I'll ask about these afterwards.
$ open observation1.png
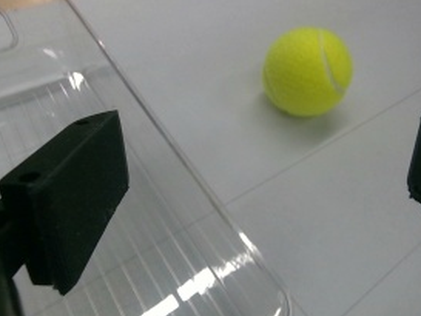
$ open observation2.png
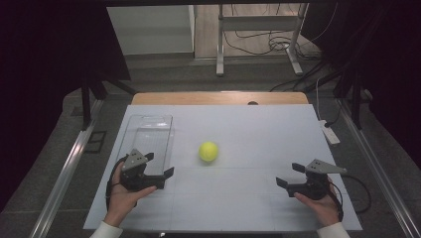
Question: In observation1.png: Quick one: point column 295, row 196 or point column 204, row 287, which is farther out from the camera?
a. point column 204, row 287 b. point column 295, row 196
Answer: b

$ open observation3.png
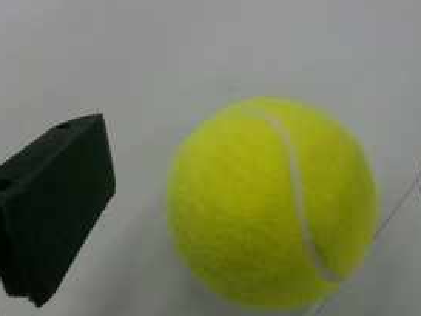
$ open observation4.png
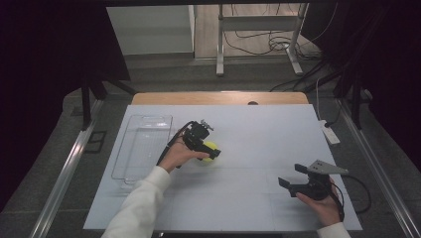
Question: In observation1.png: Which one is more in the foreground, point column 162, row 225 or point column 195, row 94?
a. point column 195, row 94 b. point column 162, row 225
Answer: b

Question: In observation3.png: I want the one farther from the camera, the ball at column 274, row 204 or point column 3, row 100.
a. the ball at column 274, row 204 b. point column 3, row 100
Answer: b

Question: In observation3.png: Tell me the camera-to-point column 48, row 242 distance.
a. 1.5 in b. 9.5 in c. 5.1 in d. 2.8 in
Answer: d

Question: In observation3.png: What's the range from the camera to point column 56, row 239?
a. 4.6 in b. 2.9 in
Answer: b

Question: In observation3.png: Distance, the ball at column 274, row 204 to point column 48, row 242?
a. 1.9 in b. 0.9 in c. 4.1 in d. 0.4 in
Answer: a

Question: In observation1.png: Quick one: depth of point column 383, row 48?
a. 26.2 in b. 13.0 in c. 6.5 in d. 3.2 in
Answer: b

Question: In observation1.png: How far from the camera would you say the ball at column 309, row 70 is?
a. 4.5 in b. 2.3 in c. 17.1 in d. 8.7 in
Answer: d

